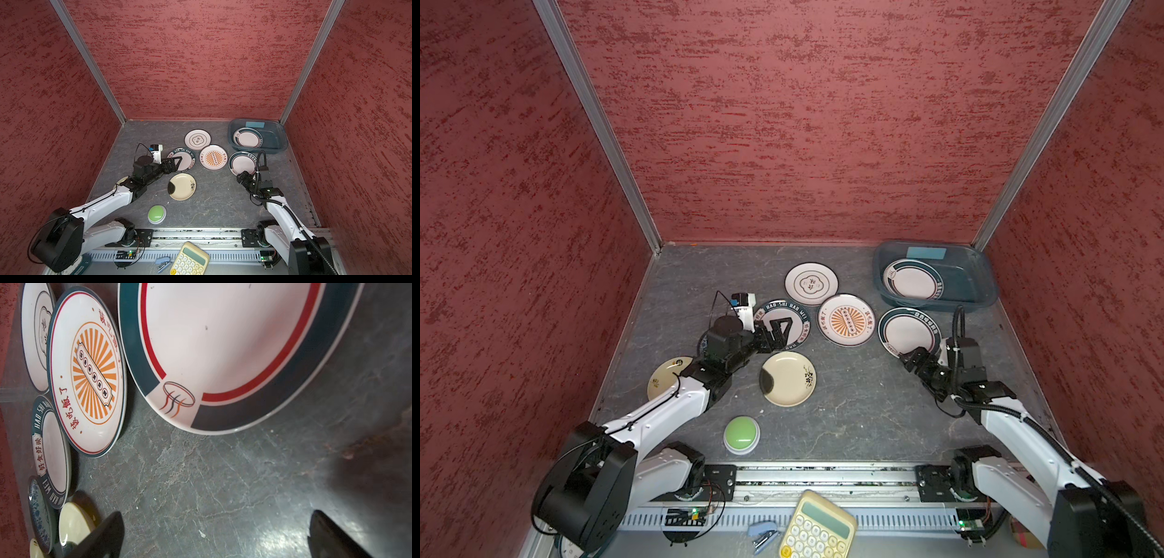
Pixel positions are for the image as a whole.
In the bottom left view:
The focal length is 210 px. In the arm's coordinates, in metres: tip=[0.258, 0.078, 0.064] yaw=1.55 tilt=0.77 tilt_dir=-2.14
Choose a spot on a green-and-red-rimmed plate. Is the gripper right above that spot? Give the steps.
Green-and-red-rimmed plate: pixel (228, 309)
Spot straight below the gripper: (261, 483)
Offset right in the image ≈ -0.022 m
Offset up in the image ≈ 0.106 m
Image right, in the arm's axes = (cos(yaw), sin(yaw)) = (cos(1.55), sin(1.55)) = (0.021, 1.000)
Image up, in the arm's axes = (-sin(yaw), cos(yaw)) = (-1.000, 0.021)
Move = offset right × image right + offset up × image up = -0.022 × (0.021, 1.000) + 0.106 × (-1.000, 0.021) = (-0.106, -0.020) m
Target = tip + move = (0.258, 0.078) + (-0.106, -0.020) = (0.152, 0.058) m
Length of the move = √((-0.106)² + (-0.020)²) = 0.108 m
Lined up (within 0.02 m)? 0.108 ≥ 0.02, so no
